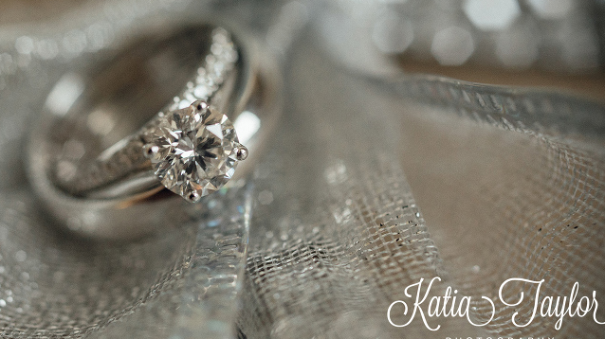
Between the silver ring at pixel (153, 128) and the sparkling crystal at pixel (193, 151), the distance is 0.4 cm.
Along the camera's viewing axis, the spot at (220, 222) is 4.8 cm out.
In this image, the depth of the sparkling crystal at pixel (193, 151) is roughly 4.6 cm.
The silver ring at pixel (153, 128) appears at a camera distance of 4.9 cm.
